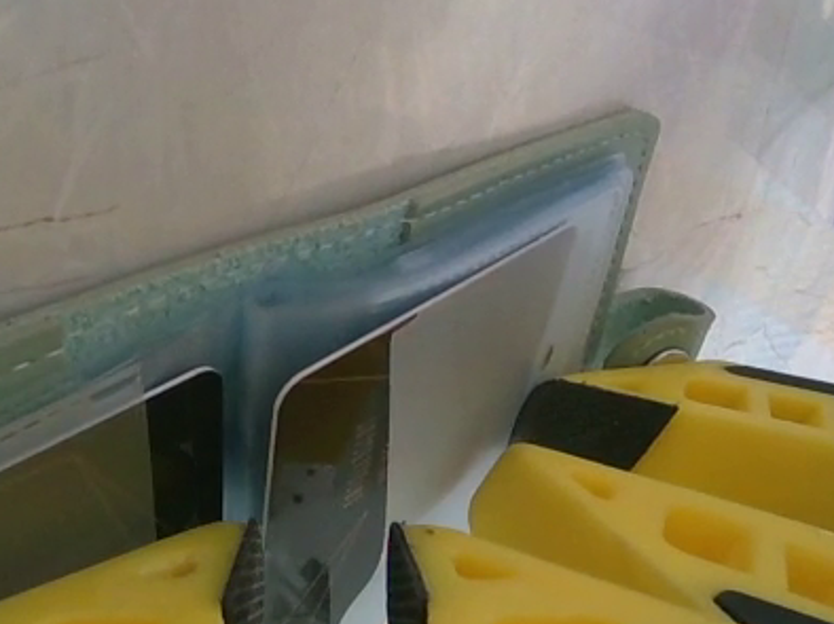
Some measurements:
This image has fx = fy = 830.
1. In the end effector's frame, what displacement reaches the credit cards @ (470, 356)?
right by 2.1 cm; up by 0.7 cm; forward by 3.2 cm
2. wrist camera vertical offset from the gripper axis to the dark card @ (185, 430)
up by 1.9 cm
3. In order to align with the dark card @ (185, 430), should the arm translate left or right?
left
